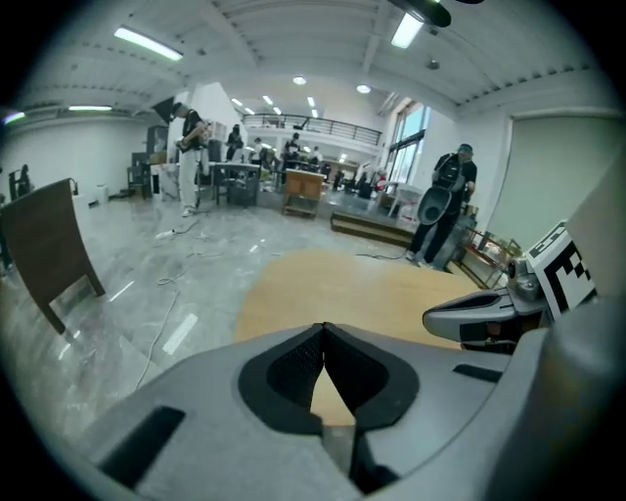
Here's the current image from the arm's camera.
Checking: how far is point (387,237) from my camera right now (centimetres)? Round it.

Approximately 223 centimetres

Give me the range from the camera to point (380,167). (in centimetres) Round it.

Approximately 494 centimetres

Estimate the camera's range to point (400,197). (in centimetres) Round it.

Approximately 280 centimetres

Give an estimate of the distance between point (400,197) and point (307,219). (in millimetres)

Approximately 2016 millimetres

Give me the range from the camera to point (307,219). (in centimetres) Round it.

Approximately 250 centimetres

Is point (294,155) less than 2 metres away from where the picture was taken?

No

